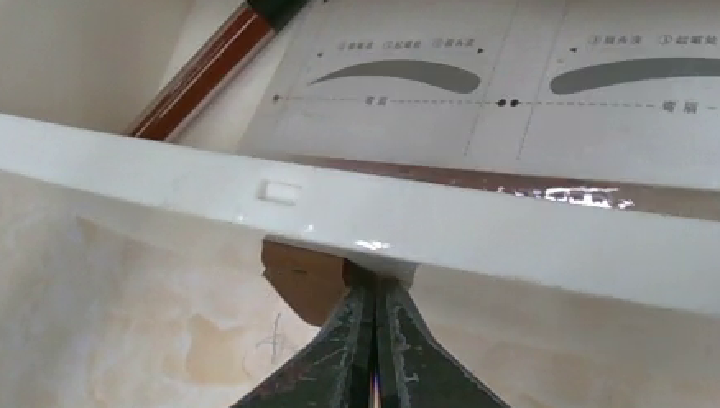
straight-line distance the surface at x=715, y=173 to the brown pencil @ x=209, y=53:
15 centimeters.
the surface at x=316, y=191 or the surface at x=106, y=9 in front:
The surface at x=316, y=191.
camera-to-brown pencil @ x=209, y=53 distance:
23 centimeters.
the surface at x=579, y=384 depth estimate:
24 centimeters.
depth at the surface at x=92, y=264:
36 centimeters.
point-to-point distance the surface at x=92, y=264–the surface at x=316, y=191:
26 centimeters.
